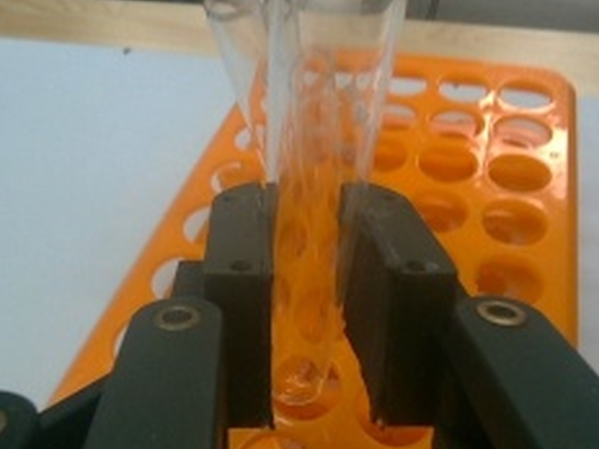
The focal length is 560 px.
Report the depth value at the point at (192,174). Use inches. 7.7 inches
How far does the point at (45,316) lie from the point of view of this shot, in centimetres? 21.7 centimetres
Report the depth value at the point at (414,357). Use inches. 3.2 inches
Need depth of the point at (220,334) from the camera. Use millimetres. 69 millimetres
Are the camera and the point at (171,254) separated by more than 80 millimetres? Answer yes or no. yes
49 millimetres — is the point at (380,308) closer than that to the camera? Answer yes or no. no
